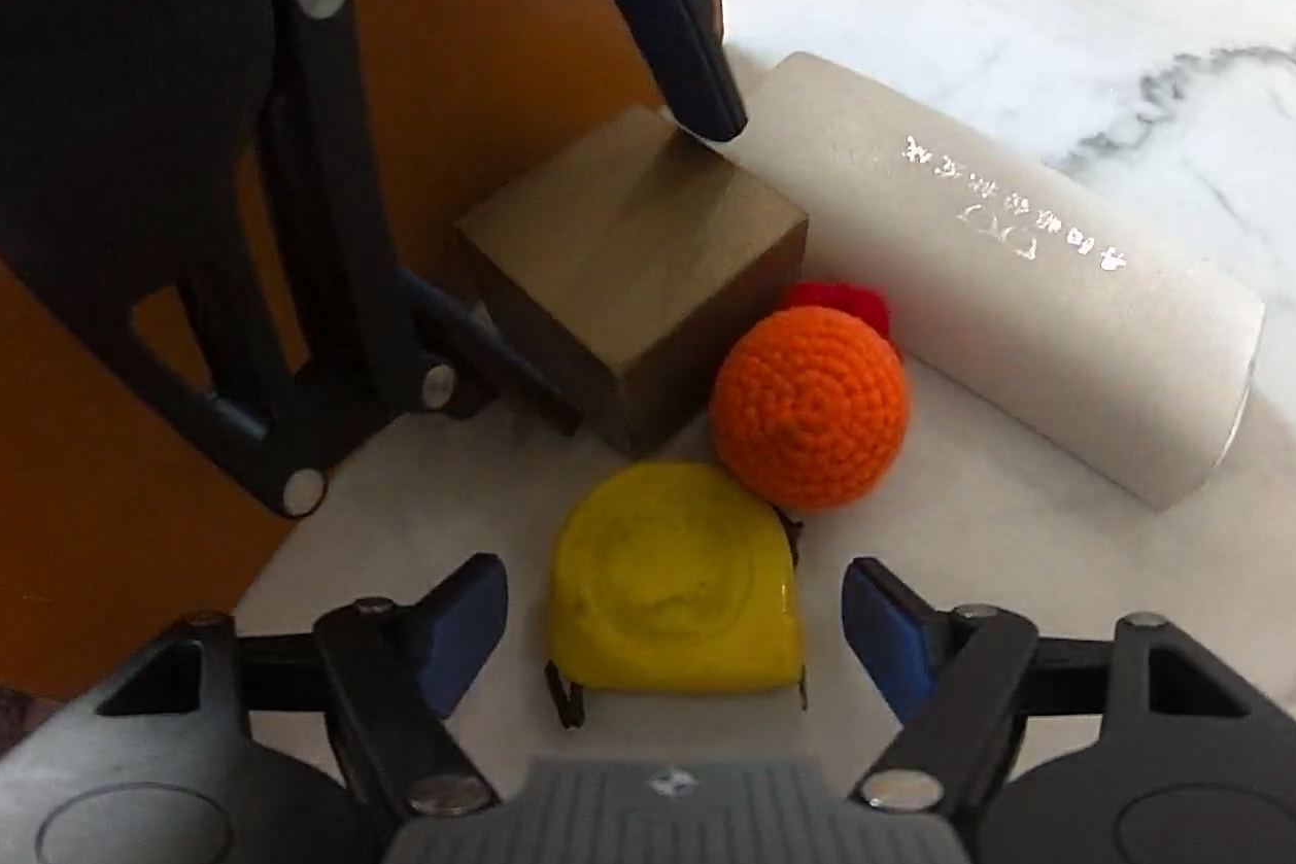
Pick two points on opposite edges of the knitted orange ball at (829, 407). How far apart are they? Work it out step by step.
True size ~ 3.5 cm
Edges: (750, 328), (890, 468)
Size in pixels = sqrt((890 - 750)**2 + (468 - 328)**2) = 198 px
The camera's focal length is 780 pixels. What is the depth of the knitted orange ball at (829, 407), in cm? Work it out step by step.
Depth = focal length * true size / size in pixels = 780 * 3.5 / 198 = 13.8 cm
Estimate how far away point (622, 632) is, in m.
0.126
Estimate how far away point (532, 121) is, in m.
0.176
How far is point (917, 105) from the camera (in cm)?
17.3
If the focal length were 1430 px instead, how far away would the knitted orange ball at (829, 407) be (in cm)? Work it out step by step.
Depth = focal length * true size / size in pixels = 1430 * 3.5 / 198 = 25.3 cm
